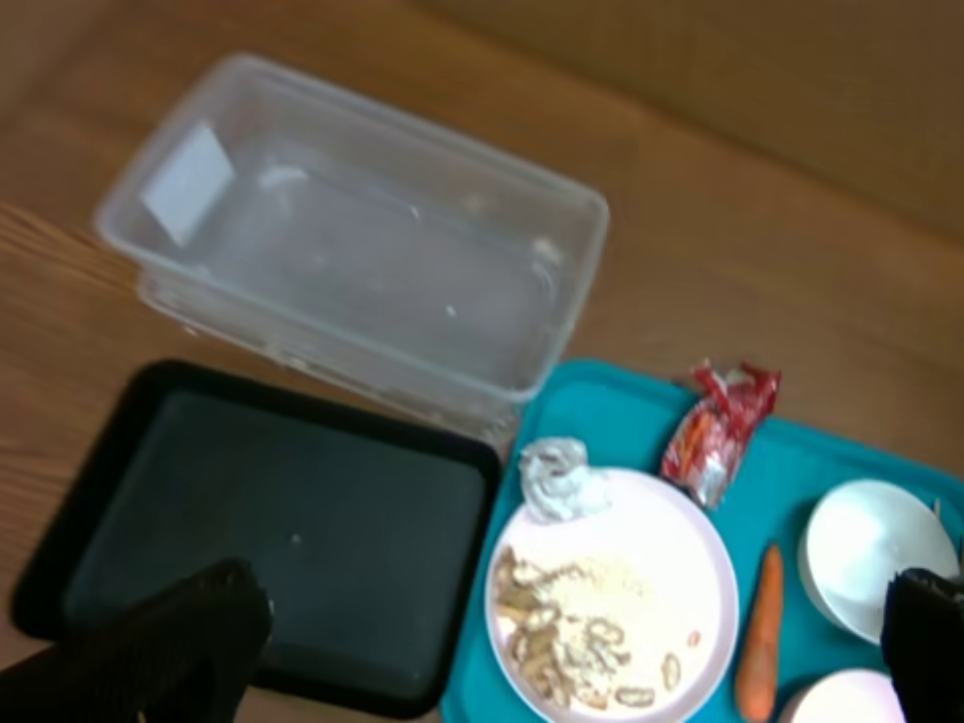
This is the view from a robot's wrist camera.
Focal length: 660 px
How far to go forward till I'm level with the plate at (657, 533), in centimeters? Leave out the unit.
32.3

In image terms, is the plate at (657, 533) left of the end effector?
Nope

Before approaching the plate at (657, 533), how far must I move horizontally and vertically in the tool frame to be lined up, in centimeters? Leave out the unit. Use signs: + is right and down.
(6.3, 26.5)

